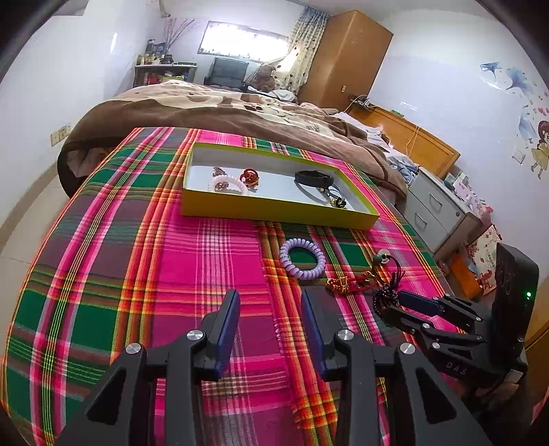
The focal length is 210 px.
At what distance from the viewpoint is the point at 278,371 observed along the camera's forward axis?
5.20 inches

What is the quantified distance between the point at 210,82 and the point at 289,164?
2569mm

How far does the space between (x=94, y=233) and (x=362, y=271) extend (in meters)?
0.306

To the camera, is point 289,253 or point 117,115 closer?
point 289,253

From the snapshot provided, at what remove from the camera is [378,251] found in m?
0.281

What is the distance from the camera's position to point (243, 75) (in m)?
2.101

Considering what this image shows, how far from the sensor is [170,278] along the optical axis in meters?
0.160

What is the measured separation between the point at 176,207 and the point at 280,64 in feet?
9.849

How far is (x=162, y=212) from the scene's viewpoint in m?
0.208

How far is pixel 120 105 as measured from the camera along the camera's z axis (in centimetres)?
52.6

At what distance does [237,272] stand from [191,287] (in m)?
0.044

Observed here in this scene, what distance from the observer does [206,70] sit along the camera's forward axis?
79.26 inches

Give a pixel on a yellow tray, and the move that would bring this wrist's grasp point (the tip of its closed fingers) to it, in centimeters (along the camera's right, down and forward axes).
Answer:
(275, 214), offset (0.4, -6.4, 11.6)

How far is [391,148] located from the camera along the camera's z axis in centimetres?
141.0

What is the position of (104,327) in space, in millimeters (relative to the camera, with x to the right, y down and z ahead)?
(-122, 64, 108)

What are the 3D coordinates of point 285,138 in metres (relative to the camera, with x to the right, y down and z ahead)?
(0.055, -0.410, 0.785)

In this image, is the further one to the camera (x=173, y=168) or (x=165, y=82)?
(x=165, y=82)

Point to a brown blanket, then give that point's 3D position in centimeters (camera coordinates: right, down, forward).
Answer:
(223, 110), at (-21.1, -56.3, 77.4)

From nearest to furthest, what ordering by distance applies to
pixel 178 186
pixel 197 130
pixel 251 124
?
pixel 178 186
pixel 197 130
pixel 251 124

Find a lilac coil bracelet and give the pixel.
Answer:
(303, 259)
